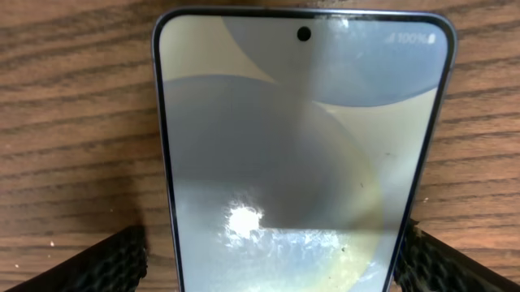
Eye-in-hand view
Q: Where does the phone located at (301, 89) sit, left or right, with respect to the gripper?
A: Going by the photo, right.
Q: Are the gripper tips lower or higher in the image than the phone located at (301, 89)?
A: The gripper tips are lower in the image.
